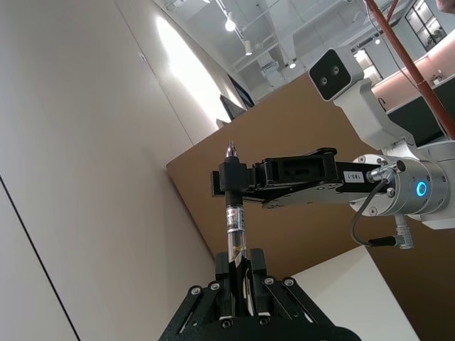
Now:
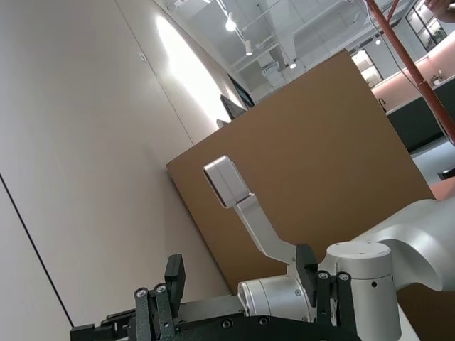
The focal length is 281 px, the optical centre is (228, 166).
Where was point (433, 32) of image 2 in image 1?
[432, 31]
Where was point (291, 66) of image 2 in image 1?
[290, 66]
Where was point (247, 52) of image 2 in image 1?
[247, 52]
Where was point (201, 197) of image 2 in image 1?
[201, 197]
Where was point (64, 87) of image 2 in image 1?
[63, 88]
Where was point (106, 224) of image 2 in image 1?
[106, 225]
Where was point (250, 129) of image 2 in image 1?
[250, 129]
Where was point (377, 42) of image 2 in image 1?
[377, 41]
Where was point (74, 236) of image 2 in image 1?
[74, 237]
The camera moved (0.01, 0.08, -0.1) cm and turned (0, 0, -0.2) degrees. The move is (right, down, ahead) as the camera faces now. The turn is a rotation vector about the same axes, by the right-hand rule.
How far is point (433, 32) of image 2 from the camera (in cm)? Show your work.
Match in image 1: (432, 31)
Lens distortion: small
With the camera's turn undone = (432, 31) rotated by (0, 0, 0.2) degrees = (432, 32)
Disparity in x = 432 - 433 = -1 px, too small to triangulate
Estimated depth ≈ 475.5 cm
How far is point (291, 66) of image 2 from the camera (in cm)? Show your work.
Match in image 1: (290, 66)
Lens distortion: small
With the camera's turn undone = (290, 66) rotated by (0, 0, 0.2) degrees = (290, 66)
Disparity in x = 290 - 291 = -1 px, too small to triangulate
Estimated depth ≈ 524.0 cm
